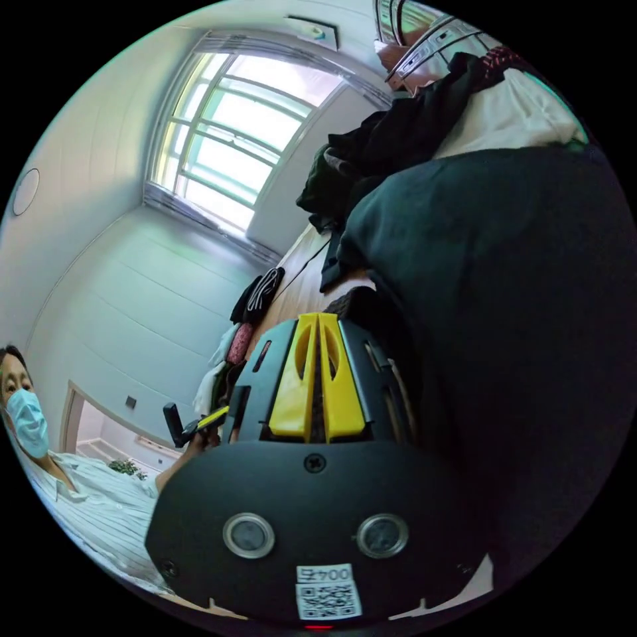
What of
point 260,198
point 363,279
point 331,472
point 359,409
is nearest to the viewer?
point 331,472

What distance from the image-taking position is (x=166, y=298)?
1.734 meters

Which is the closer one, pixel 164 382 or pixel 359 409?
pixel 359 409

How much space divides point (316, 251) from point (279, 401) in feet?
2.621

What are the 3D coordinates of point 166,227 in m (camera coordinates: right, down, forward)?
(-2.284, -1.454, 2.009)

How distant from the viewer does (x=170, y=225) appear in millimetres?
2065

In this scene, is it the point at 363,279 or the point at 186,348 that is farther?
the point at 186,348

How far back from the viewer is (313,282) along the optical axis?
2.046ft

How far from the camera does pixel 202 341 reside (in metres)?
1.833

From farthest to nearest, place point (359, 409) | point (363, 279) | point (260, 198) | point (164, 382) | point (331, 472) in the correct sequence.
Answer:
point (260, 198) > point (164, 382) > point (363, 279) > point (359, 409) > point (331, 472)

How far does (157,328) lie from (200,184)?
2010 mm

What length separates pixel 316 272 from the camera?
64.4cm

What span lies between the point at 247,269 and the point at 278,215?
0.916 m

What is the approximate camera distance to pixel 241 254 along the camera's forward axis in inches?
103.05

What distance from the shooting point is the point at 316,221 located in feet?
2.345

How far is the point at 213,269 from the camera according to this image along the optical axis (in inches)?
89.48

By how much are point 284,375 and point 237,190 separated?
2905 millimetres

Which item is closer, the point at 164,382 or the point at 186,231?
the point at 164,382

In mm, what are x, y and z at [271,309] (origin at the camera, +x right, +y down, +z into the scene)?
(-271, -88, 1058)

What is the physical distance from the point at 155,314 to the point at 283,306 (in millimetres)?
1828

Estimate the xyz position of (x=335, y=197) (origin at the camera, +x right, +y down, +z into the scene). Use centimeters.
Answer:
(3.7, -26.1, 32.9)

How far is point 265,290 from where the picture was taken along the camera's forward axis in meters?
1.140

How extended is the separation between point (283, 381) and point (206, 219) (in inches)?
120.36
